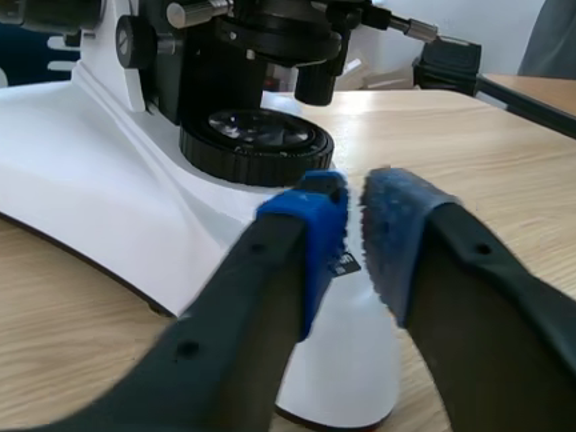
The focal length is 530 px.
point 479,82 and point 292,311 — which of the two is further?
point 479,82

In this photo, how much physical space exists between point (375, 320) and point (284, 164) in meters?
0.066

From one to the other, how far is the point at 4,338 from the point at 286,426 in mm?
116

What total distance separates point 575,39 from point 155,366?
3.920 feet

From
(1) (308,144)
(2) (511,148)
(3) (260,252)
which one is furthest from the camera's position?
(2) (511,148)

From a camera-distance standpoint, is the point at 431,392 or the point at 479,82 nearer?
the point at 431,392

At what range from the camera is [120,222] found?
0.707ft

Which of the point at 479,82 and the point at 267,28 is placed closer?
the point at 267,28

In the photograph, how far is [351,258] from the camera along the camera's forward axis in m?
0.197

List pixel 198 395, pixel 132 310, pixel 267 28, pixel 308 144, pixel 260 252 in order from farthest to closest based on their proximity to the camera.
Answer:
pixel 132 310 > pixel 308 144 > pixel 267 28 > pixel 260 252 > pixel 198 395

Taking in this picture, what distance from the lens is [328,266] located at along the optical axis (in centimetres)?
14.7

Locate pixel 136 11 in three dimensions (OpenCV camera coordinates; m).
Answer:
(-0.067, -0.091, 0.232)

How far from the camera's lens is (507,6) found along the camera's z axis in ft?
7.110

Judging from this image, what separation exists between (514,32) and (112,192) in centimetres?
240.4

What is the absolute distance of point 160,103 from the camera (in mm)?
248

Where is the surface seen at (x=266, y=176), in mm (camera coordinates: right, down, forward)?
(-8, -15, 196)

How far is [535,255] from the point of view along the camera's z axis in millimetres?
343

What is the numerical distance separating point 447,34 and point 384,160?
1972mm

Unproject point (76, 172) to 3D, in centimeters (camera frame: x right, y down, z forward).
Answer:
(-9.1, -1.9, 22.8)

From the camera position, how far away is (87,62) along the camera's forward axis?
29.0 centimetres

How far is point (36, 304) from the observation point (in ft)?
0.756

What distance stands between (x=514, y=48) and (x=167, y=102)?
93.42 inches

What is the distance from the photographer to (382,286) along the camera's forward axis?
154 millimetres
